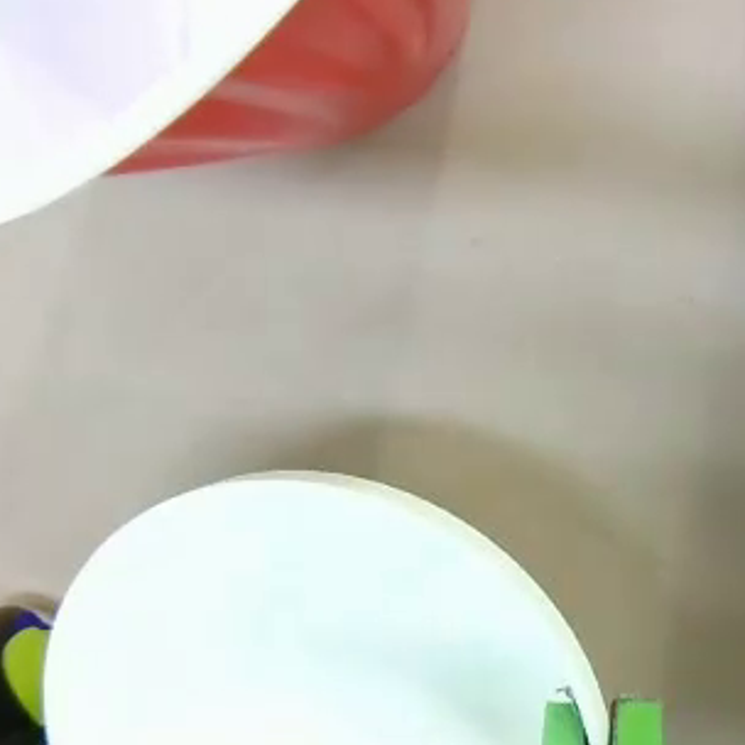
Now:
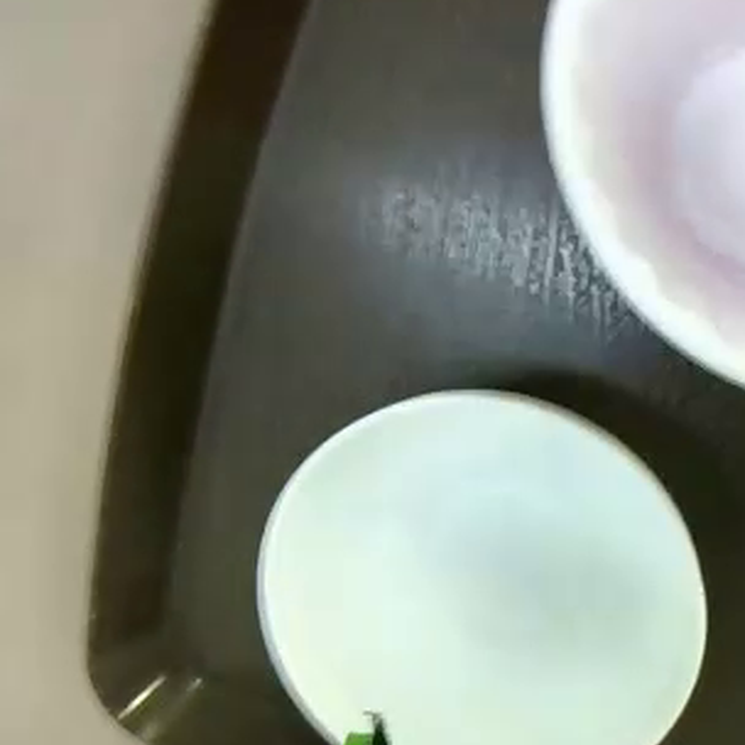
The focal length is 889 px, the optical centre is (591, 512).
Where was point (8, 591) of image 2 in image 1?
out of view
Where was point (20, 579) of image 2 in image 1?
out of view
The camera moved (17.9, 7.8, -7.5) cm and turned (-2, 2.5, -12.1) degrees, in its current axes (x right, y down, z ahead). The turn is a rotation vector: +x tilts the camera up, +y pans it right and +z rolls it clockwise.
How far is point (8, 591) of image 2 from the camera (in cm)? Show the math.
Same point in image 1: out of view, so can't triangulate
Depth by eye: about 29.6 cm
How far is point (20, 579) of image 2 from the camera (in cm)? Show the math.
Same point in image 1: out of view, so can't triangulate
Depth by eye: about 29.4 cm
